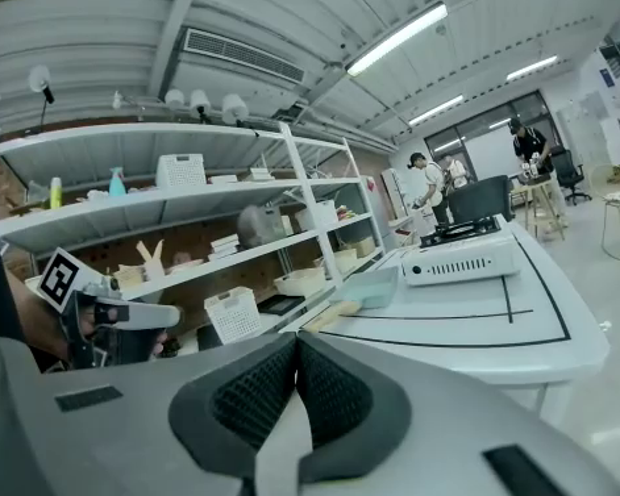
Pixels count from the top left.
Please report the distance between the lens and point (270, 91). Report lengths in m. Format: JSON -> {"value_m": 1.69}
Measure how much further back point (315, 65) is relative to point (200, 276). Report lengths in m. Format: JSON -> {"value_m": 0.35}
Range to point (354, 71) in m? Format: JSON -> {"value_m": 1.62}
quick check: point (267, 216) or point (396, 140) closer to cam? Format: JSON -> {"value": "point (267, 216)"}
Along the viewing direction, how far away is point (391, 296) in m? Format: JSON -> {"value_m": 0.46}
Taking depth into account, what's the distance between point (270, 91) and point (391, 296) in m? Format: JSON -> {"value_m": 2.20}
